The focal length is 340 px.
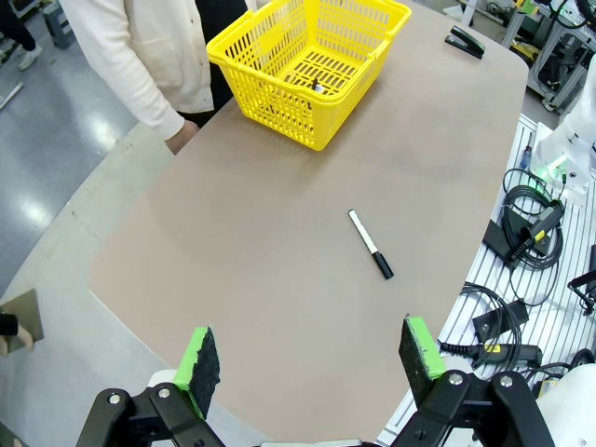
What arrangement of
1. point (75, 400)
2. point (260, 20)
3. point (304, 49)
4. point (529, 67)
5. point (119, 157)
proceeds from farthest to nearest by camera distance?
point (529, 67) → point (119, 157) → point (75, 400) → point (304, 49) → point (260, 20)

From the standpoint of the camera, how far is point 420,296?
536 mm

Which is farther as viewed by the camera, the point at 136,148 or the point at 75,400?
the point at 136,148

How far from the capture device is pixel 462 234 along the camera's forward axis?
22.77 inches

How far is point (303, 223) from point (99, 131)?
1.857m

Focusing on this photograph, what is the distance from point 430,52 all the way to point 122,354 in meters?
1.624

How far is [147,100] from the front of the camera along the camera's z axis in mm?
620

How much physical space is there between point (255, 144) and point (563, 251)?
0.846m

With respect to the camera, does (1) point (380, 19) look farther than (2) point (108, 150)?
No

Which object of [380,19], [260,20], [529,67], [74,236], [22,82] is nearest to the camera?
[260,20]

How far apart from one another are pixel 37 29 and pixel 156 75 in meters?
3.691

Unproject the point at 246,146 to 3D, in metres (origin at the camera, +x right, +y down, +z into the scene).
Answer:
(-0.099, -0.158, 0.648)

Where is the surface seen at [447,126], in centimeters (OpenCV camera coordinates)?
(33.5, -22.3, 67.3)

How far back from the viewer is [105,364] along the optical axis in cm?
126.9

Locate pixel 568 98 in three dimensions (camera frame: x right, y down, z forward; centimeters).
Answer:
(201.9, -95.2, 177.2)

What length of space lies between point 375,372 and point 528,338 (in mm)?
448

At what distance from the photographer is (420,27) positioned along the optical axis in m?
0.820

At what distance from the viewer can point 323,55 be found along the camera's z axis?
0.746 meters

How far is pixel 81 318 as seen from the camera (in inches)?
52.95

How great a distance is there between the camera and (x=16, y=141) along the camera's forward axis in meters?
1.843

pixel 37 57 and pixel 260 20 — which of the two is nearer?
pixel 260 20

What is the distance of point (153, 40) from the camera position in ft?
1.917

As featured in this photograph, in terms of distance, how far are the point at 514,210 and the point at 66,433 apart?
2.012 meters
